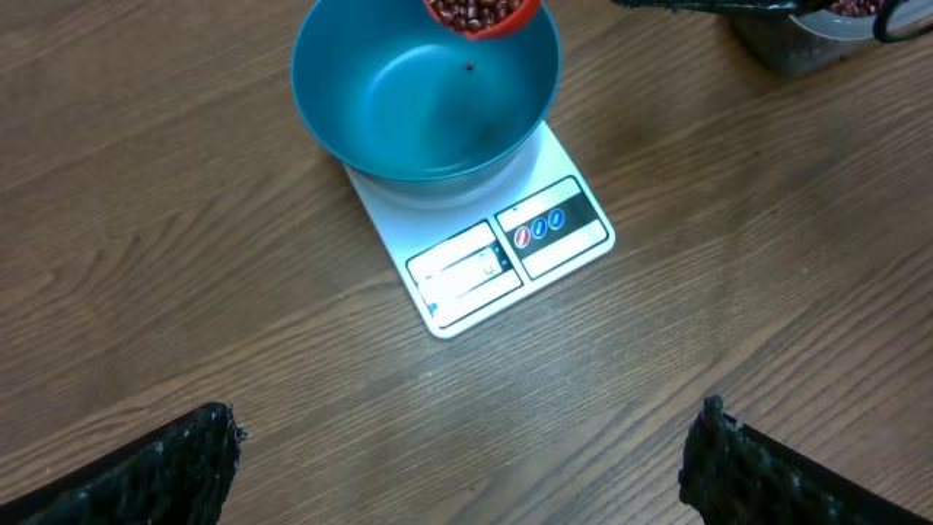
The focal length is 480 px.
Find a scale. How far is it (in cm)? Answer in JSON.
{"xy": [490, 234], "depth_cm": 34.5}
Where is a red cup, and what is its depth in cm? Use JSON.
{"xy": [500, 26], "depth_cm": 23.8}
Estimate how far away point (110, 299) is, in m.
0.364
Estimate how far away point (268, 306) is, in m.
0.358
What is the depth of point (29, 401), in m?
0.344
